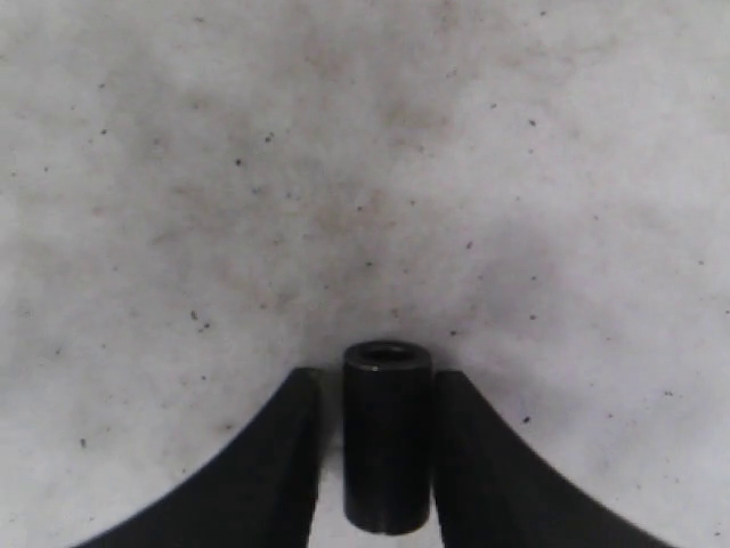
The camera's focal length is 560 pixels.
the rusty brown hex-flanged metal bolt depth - can't see any rusty brown hex-flanged metal bolt
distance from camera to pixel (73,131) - 10.8 centimeters
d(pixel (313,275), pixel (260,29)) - 4.9 centimeters
